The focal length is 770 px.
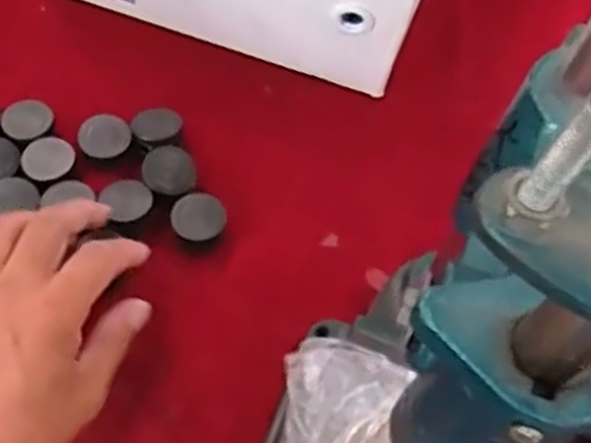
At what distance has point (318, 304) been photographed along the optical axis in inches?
17.75

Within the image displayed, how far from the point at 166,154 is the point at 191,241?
0.057m

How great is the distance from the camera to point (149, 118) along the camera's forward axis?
0.481 m

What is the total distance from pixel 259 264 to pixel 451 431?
0.203m

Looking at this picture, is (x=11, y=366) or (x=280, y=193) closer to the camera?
(x=11, y=366)

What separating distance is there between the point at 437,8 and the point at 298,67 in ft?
0.360

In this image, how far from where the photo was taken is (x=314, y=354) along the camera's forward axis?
0.390m

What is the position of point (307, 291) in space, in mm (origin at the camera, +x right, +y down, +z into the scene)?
(6, 41, 454)

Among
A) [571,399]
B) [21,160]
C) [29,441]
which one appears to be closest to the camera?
[571,399]

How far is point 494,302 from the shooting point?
22.9 centimetres

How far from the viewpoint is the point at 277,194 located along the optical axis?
489 millimetres

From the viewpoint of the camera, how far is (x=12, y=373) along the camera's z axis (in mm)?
332

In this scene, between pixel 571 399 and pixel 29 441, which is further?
pixel 29 441

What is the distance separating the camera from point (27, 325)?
33.9 cm

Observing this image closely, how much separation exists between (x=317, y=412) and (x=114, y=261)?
0.411 feet

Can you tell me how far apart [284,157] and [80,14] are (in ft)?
0.629

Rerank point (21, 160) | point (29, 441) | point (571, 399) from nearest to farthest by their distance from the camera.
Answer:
point (571, 399) → point (29, 441) → point (21, 160)

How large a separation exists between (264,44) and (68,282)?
236mm

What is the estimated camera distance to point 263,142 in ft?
1.679

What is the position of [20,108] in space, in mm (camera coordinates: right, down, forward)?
(-177, -73, 476)

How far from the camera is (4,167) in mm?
450

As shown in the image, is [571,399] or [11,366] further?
[11,366]

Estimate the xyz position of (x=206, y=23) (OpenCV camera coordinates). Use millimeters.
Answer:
(-61, -134, 515)
